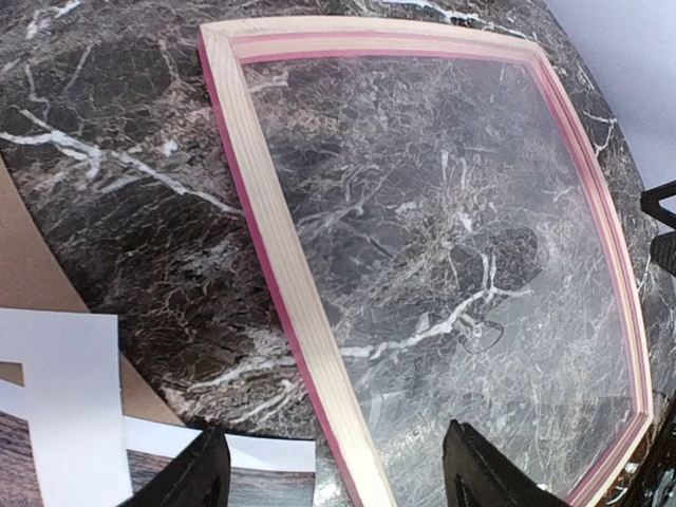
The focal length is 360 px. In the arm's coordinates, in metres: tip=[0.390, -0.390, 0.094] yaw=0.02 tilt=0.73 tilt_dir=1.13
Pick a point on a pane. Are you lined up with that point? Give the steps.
Pane: at (428, 174)
Going straight down, the gripper lands at: (276, 402)
Offset right in the picture: about 0.095 m
Offset up in the picture: about 0.130 m
Picture right, in the arm's axes = (cos(yaw), sin(yaw)) = (cos(0.02), sin(0.02)) = (1.000, 0.020)
Picture up, in the arm's axes = (-sin(yaw), cos(yaw)) = (-0.020, 1.000)
Move = offset right * picture right + offset up * picture up = 0.095 * (1.000, 0.020) + 0.130 * (-0.020, 1.000) = (0.092, 0.132) m
Target = tip + move = (0.390, -0.390) + (0.092, 0.132) = (0.482, -0.258) m
Distance to move = sqrt(0.092^2 + 0.132^2) = 0.161 m
Lined up (within 0.02 m)? 0.161 >= 0.02, so no
